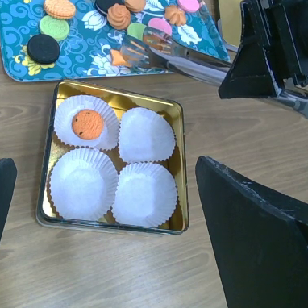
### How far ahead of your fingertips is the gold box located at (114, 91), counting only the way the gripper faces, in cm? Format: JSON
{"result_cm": 22.0}

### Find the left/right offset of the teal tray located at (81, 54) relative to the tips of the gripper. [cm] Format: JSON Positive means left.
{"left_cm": 3.6}

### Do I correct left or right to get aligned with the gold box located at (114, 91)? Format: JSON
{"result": "right"}

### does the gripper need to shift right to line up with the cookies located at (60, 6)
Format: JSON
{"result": false}

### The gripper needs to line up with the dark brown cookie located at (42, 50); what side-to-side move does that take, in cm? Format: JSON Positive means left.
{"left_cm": 8.9}

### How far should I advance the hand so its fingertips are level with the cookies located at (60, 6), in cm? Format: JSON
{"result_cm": 35.9}

